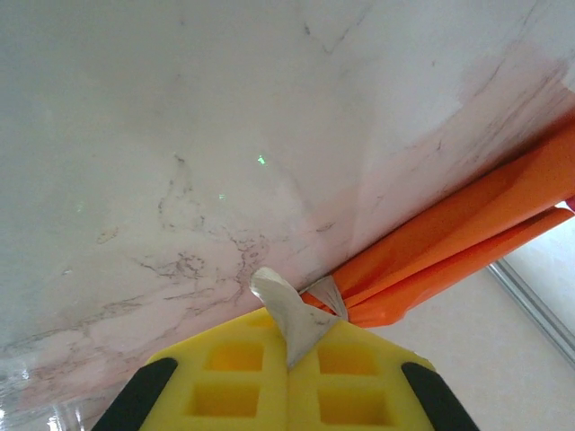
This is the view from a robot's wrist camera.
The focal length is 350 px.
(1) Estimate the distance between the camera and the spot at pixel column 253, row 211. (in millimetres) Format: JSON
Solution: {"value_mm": 120}
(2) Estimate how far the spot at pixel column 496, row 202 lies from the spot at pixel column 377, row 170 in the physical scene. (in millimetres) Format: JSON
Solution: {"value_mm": 175}
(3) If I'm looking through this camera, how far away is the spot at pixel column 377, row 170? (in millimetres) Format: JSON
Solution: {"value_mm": 155}
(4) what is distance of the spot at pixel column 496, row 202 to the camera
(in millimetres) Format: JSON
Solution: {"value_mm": 276}
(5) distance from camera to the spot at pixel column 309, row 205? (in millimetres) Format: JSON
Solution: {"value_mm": 145}
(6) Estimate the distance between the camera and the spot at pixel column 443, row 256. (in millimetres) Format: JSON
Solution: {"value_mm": 276}
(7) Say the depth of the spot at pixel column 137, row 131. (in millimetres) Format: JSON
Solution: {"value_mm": 65}
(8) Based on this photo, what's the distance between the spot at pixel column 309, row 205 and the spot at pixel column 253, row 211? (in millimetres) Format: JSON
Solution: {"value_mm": 32}
